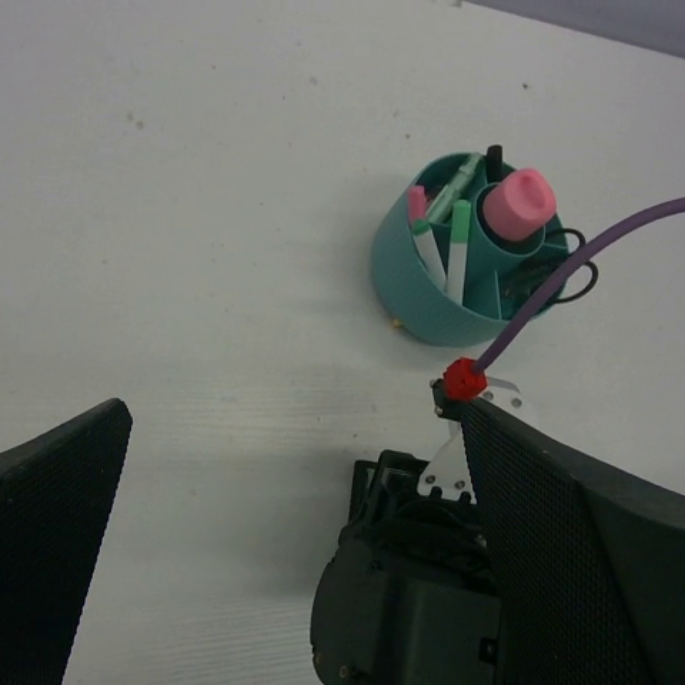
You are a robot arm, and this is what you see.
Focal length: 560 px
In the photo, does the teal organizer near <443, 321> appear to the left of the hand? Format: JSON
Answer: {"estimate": false}
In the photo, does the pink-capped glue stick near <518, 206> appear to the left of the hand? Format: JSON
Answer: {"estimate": false}
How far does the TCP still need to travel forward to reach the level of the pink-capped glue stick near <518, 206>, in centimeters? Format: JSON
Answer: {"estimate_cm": 24.2}
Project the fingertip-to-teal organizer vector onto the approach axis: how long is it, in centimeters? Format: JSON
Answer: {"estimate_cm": 22.3}
